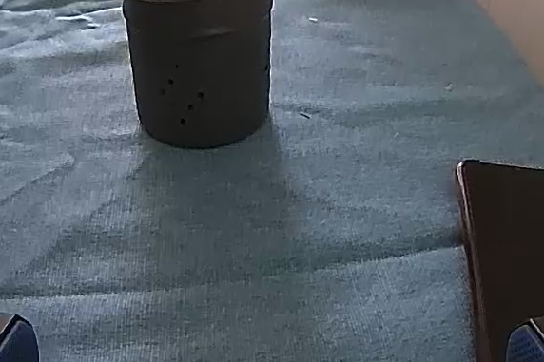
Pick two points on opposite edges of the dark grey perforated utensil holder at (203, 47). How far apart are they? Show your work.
Real span ≈ 7.2 cm
Edge pixels: (129, 45), (271, 44)
Apparent span = √((271 − 129)² + (45 − 44)²) = 142 px
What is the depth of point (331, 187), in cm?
28.9
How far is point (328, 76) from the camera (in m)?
0.367
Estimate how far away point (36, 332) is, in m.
0.217
